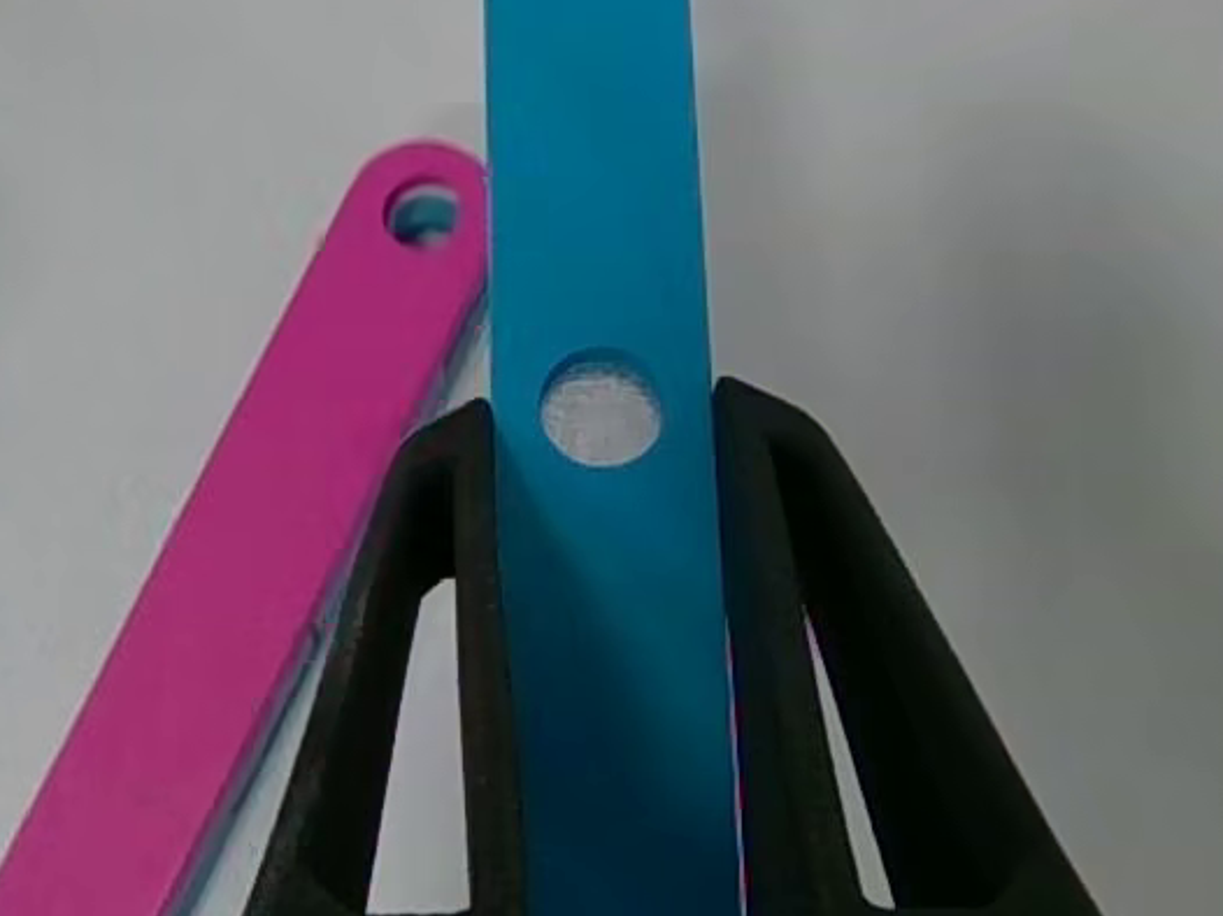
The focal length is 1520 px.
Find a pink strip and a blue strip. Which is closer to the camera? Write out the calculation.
Pink strip: pixel (180, 710), depth ≈ 17.7 cm
Blue strip: pixel (594, 136), depth ≈ 13.0 cm
Compare the depths: 13.0 < 17.7
Closer: blue strip
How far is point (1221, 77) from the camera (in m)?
0.190
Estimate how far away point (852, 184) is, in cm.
19.3
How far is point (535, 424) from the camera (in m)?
0.126
